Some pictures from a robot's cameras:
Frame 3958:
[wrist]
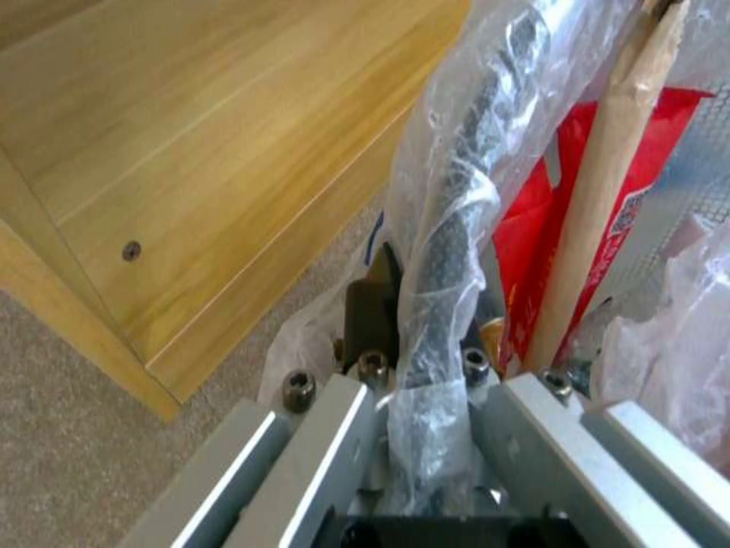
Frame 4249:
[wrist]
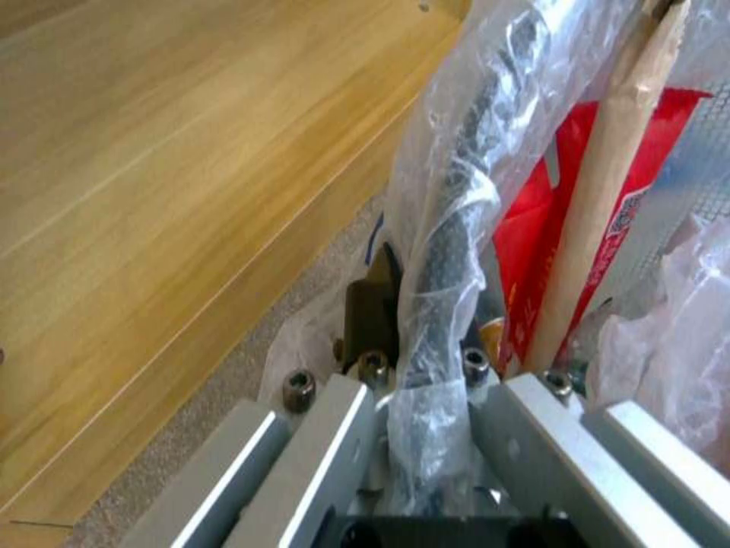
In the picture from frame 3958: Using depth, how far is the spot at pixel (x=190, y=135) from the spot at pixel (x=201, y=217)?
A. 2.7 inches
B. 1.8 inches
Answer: A
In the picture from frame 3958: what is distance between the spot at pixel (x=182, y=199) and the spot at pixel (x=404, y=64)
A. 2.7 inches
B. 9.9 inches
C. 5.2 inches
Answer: B
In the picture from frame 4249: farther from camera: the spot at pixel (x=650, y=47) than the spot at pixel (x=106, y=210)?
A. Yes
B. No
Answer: B
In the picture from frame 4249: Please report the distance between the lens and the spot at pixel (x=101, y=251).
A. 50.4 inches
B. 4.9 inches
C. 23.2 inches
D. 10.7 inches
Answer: D
